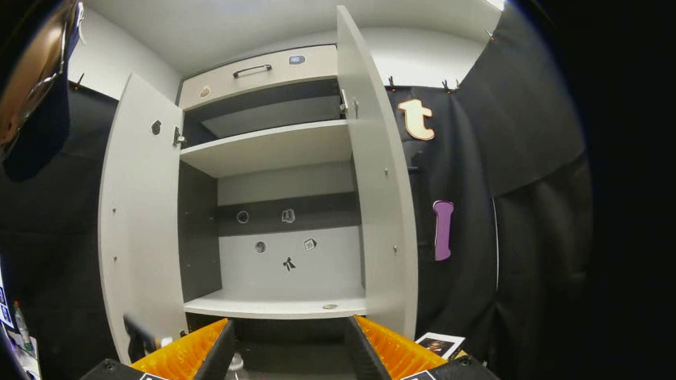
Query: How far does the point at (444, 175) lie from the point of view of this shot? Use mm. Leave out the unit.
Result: 963
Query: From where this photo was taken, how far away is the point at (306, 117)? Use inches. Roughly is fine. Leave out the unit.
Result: 33
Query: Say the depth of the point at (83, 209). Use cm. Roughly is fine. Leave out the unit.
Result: 47
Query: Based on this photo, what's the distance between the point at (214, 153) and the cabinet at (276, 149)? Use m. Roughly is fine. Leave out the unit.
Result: 0.17
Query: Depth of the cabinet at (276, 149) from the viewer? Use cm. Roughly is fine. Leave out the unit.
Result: 66
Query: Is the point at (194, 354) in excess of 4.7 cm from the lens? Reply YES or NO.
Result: YES
